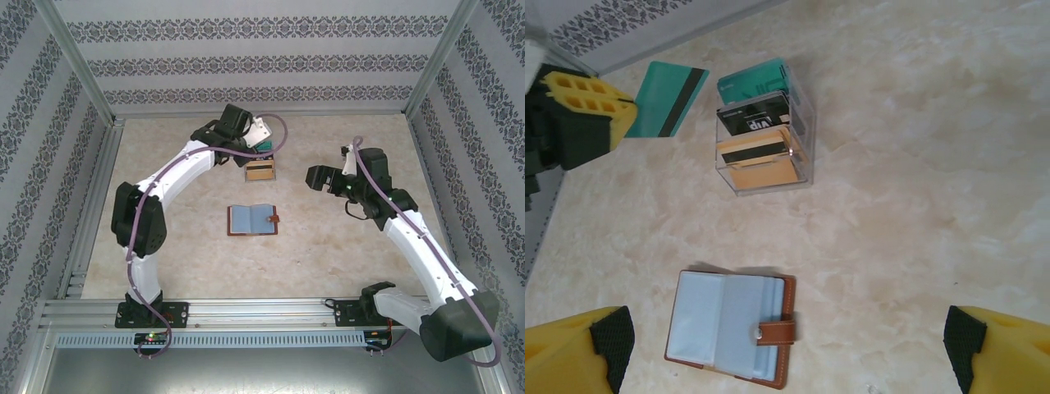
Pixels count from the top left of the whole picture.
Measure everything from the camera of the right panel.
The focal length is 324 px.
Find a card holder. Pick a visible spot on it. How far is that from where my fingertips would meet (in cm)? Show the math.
Where the fingertips would meet: pixel (789, 322), depth ≈ 9.3 cm
Card holder: pixel (731, 329), depth ≈ 33.4 cm
Forward = object depth − fingertip depth = 33.4 − 9.3 = 24.1 cm
Right of the fingertips ≈ -5.9 cm
Down from the fingertips ≈ 9.8 cm
Total distance = √(forward² + right² + down²) = √(24.1² + (-5.9)² + 9.8²) = 26.7 cm
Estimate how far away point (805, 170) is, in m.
0.355
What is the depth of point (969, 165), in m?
0.282
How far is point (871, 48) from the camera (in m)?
0.375
